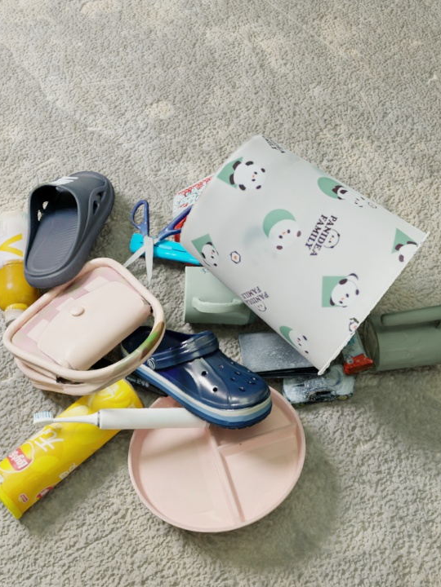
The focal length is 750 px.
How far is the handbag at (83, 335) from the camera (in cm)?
98.2
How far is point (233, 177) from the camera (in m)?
1.118
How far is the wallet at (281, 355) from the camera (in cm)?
105.9
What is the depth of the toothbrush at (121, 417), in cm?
94.7
